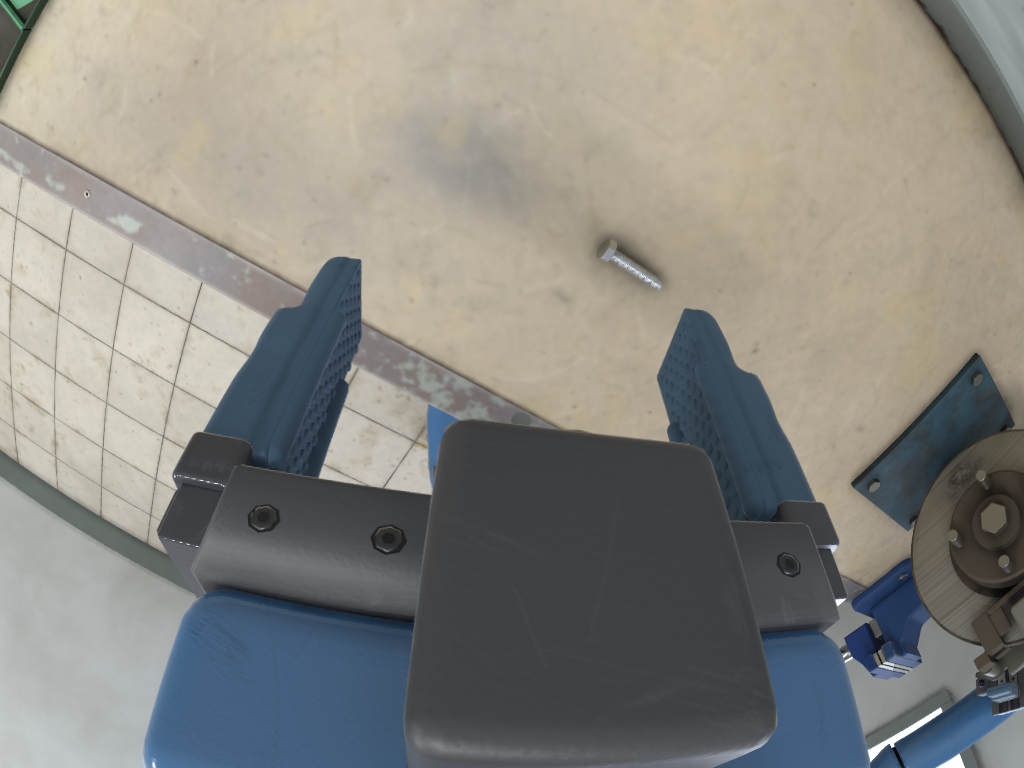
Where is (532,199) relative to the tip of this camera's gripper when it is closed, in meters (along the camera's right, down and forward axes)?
(0.013, -0.115, 0.213)

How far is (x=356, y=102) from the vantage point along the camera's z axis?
32.7 cm

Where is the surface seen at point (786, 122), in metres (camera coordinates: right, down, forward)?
(0.207, -0.198, 0.331)

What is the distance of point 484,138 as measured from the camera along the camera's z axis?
0.345 meters

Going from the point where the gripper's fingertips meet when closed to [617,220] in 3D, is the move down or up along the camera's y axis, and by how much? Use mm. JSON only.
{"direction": "up", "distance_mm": 103}

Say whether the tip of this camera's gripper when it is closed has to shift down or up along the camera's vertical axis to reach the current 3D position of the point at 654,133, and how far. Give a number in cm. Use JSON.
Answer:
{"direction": "up", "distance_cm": 16.0}

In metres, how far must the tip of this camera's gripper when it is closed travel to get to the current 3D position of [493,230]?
0.245

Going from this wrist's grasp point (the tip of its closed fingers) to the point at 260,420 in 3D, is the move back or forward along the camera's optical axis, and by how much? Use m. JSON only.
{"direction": "back", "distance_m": 0.066}

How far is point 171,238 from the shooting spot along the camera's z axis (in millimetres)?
374

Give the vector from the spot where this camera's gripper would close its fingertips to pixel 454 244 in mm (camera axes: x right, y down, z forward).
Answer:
(-46, -86, 231)

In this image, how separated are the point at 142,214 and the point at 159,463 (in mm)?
1763

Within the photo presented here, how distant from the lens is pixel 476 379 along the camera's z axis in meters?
0.454

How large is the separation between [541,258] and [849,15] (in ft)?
1.054

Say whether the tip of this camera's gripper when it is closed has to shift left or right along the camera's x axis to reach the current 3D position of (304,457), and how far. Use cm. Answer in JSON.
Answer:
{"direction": "left", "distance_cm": 4.8}

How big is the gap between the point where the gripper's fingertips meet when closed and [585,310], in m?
0.271

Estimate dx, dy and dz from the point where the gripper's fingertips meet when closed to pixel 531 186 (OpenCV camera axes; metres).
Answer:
(0.012, -0.123, 0.208)

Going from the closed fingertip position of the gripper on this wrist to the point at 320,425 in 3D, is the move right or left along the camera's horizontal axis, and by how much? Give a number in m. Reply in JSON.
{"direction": "left", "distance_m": 0.048}

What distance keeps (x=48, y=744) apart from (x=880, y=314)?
8.450 ft

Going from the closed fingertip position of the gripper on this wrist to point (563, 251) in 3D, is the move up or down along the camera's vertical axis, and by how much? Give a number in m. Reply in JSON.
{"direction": "up", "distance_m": 0.081}

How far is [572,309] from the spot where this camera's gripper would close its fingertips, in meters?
0.269
